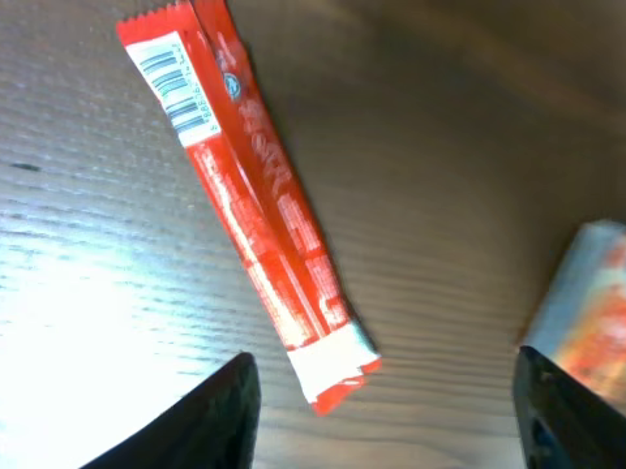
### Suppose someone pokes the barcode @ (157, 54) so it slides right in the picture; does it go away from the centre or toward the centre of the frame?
toward the centre

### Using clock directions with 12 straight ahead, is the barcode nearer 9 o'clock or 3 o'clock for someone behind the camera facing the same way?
9 o'clock

